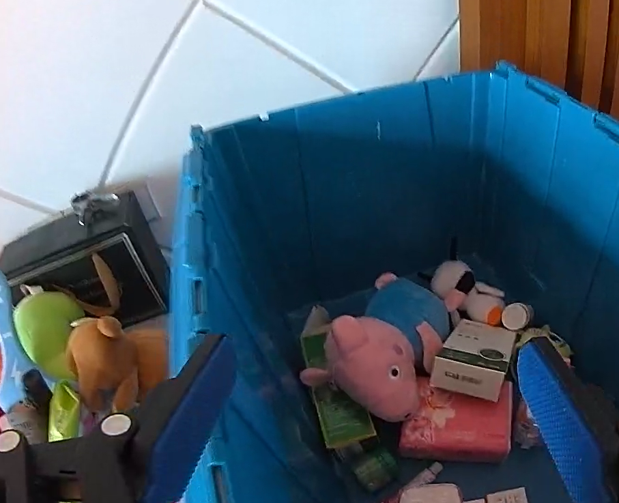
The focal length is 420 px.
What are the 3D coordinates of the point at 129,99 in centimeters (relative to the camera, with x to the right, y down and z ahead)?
(-28.8, -22.8, 57.9)

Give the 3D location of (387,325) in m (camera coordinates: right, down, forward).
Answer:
(0.080, 0.078, 0.428)

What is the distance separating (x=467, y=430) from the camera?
14.73 inches

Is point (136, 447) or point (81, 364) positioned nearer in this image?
point (136, 447)

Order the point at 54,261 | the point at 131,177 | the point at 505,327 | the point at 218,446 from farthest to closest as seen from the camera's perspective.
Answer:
the point at 131,177, the point at 54,261, the point at 505,327, the point at 218,446

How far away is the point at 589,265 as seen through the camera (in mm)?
375

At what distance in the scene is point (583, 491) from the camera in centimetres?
6.1

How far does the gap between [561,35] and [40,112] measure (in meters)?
0.908

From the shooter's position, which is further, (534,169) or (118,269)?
(118,269)

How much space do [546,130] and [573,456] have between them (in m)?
0.428

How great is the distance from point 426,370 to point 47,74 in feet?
2.172

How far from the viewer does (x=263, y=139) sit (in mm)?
464

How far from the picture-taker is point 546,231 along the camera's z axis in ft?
1.439

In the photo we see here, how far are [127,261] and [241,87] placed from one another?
0.325 m

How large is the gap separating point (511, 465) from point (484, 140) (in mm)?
414

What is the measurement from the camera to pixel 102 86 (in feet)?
1.808

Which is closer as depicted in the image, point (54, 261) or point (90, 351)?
point (90, 351)

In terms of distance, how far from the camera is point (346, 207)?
1.743 ft

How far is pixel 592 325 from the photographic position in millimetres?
387

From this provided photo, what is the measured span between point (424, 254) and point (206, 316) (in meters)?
0.446

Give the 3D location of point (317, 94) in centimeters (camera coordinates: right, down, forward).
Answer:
(0.8, -26.8, 68.5)

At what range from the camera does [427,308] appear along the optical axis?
457 mm

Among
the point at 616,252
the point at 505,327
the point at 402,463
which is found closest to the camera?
the point at 616,252
